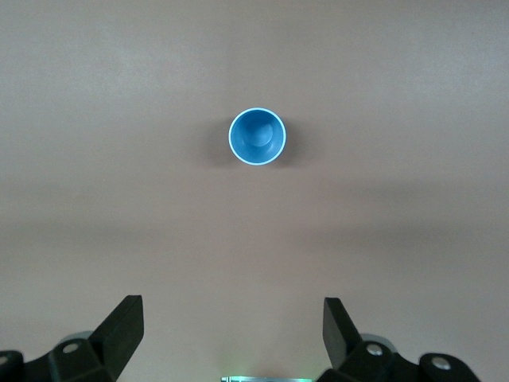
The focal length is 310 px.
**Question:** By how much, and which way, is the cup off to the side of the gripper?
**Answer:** 1.6 cm right

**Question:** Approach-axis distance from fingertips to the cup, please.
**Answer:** 37.6 cm

